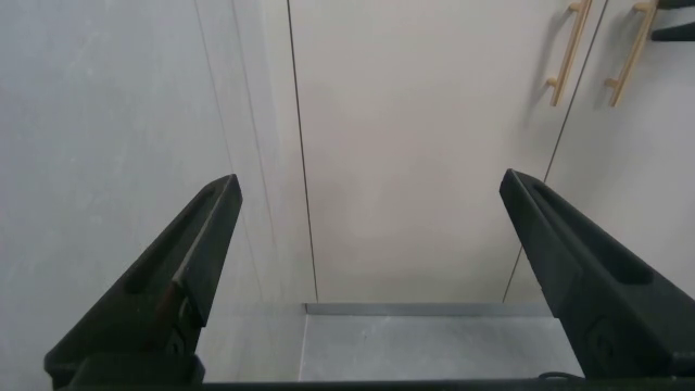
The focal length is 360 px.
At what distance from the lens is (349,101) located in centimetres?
52.0

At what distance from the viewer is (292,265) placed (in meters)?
0.667

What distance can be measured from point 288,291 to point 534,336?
59.5cm

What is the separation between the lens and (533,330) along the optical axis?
0.832m

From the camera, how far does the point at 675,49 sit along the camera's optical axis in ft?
1.608

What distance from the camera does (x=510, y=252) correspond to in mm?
709

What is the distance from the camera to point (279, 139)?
0.549m

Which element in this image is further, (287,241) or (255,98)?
(287,241)

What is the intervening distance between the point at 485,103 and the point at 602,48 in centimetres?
16.7

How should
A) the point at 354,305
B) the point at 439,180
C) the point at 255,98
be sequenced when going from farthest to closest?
the point at 354,305
the point at 439,180
the point at 255,98

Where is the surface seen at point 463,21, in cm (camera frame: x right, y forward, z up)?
(15.5, 46.2, 23.7)

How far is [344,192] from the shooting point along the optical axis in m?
0.610

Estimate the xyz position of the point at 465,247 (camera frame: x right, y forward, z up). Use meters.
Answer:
(0.235, 0.695, -0.090)

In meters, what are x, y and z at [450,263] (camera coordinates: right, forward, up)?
(0.213, 0.720, -0.127)

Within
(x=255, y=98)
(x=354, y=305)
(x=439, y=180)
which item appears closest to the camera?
(x=255, y=98)

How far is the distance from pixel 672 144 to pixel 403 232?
18.45 inches

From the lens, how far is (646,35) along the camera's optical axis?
0.477 meters

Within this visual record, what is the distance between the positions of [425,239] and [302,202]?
0.246 m

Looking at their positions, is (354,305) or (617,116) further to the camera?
(354,305)

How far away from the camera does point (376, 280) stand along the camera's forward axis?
74.3 centimetres

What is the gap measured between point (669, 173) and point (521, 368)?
472mm

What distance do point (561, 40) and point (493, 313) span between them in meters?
0.641

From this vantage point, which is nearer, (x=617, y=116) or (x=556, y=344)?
(x=617, y=116)
